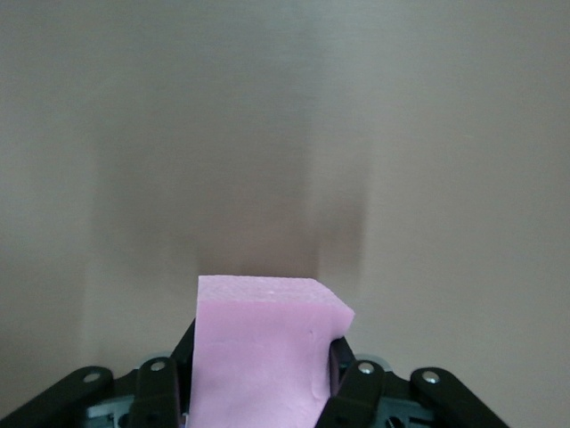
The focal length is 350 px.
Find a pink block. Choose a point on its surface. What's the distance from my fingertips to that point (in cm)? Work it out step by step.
Where the fingertips would meet: pixel (266, 348), depth ≈ 16.4 cm
Pink block: pixel (265, 330), depth ≈ 12.8 cm
Ahead = object depth − fingertip depth = 12.8 − 16.4 = -3.6 cm
Right of the fingertips ≈ 0.2 cm
Down from the fingertips ≈ -2.1 cm
Straight-line distance = √(ahead² + right² + down²) = √((-3.6)² + 0.2² + (-2.1)²) = 4.2 cm
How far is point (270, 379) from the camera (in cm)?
12.7
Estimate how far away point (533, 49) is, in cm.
19.0
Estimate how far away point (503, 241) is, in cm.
19.6
